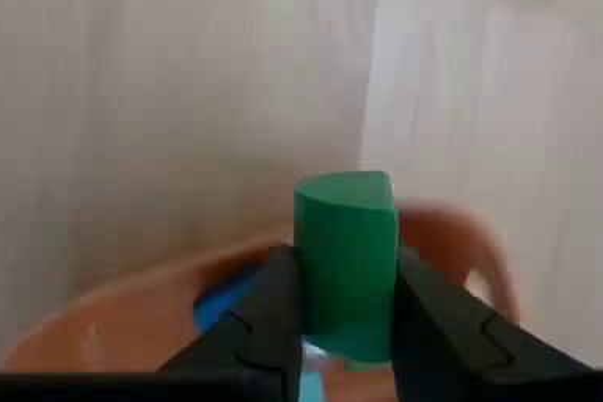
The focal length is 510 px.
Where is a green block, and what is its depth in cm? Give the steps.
Location: (344, 201)
Edge pixels: (300, 266), (396, 266)
Apparent size = 396 − 300 = 96 px
Physical size ≈ 1.7 cm
Distance from the camera = focal length × physical size ÷ apparent size = 510 × 1.7 ÷ 96 = 9.0 cm
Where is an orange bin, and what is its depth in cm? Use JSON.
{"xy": [124, 327], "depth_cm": 19.2}
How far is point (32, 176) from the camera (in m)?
0.181
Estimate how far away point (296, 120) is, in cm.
19.4
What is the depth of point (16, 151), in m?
0.180
